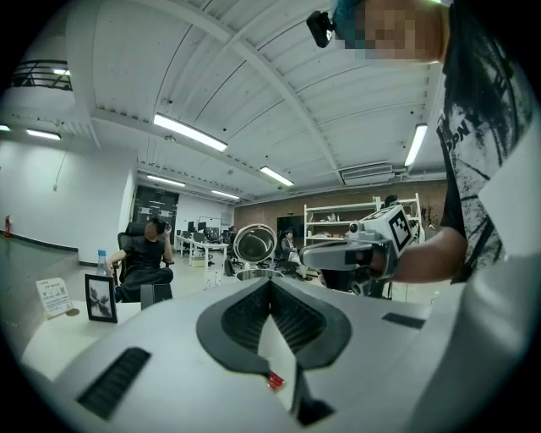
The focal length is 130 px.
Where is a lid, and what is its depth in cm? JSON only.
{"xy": [254, 243], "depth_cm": 38.4}
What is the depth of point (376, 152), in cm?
220.4
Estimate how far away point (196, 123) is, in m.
1.763
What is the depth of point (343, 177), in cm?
305.8
